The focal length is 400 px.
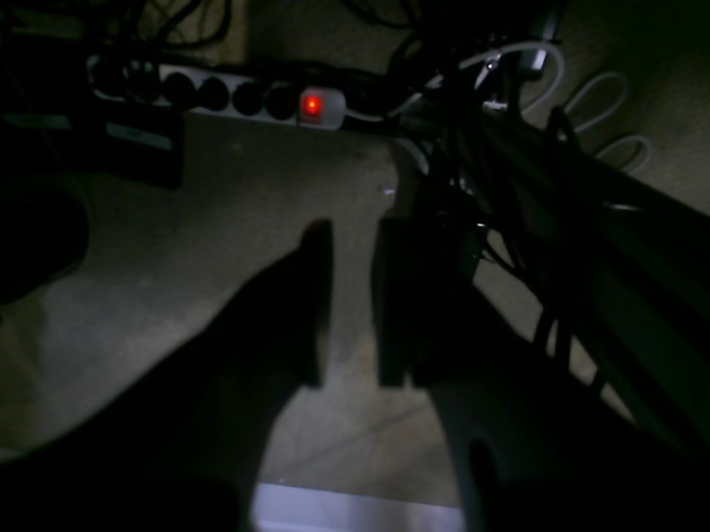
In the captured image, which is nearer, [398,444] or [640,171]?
[640,171]

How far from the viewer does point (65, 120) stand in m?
0.568

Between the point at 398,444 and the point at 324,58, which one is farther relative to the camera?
the point at 398,444

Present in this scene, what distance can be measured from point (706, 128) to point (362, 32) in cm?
50.8

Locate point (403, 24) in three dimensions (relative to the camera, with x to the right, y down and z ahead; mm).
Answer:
(63, -316, 525)

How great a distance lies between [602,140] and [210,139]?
1.928 ft

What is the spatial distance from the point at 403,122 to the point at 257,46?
0.223 meters

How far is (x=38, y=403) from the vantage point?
35.73 inches

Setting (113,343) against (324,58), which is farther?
(113,343)

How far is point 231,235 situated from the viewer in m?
0.706

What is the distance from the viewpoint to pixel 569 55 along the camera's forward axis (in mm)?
535

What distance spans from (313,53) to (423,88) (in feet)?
0.522

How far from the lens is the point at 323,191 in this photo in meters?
0.658

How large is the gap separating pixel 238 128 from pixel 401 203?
27.9 cm

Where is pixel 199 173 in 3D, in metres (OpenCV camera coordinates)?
(-0.252, -0.150, 0.656)

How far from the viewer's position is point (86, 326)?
2.631 feet

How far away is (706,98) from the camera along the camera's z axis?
21.53 inches

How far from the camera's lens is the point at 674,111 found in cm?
55.6

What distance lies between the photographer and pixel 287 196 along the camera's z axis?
0.668 metres

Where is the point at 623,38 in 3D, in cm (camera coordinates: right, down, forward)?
(35.3, -30.1, 52.2)

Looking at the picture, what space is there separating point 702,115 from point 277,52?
1.976ft
